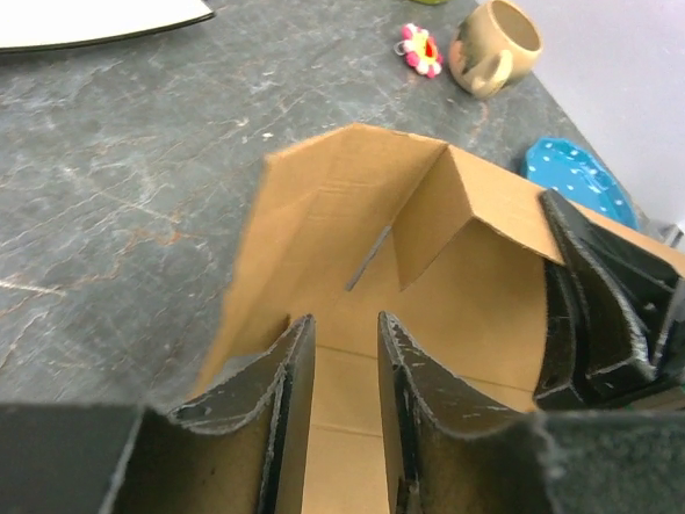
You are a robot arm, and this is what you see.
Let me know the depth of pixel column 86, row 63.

Estimated at 35.8cm.

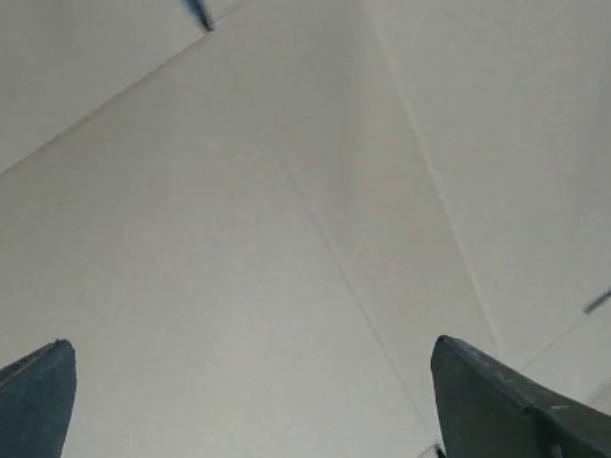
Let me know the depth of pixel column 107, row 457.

Estimated at 25.9cm.

